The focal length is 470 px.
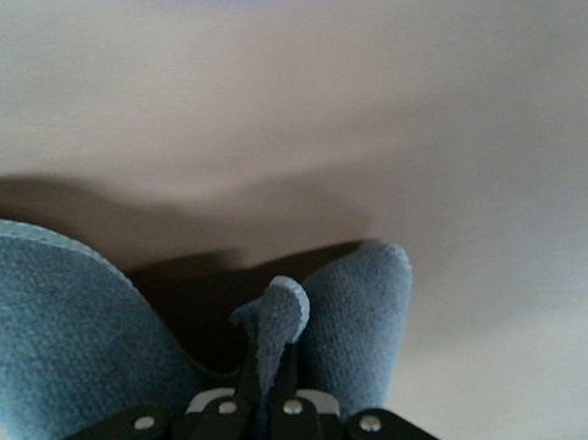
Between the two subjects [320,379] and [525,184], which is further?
[525,184]

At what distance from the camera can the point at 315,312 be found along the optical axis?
0.16m

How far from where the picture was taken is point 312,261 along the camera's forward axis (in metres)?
0.21

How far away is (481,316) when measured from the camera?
249 millimetres

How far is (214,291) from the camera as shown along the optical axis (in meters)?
0.22

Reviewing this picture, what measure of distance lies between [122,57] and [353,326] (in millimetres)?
117

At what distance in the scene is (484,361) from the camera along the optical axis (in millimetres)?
273

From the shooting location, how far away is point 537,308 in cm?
25.1

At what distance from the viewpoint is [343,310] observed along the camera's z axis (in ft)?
0.53

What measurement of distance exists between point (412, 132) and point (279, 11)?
0.225ft

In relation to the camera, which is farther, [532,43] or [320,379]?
[532,43]

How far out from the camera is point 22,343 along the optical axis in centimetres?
13.8

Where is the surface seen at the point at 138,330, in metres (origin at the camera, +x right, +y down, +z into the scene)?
(-0.050, 0.036, 0.155)

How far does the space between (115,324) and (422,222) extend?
131 mm

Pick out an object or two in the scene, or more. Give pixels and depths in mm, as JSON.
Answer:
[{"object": "cloth", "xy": [59, 333], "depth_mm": 141}]

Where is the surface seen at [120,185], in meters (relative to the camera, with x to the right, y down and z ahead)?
(-0.066, -0.013, 0.181)

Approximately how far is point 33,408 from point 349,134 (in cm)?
13.5
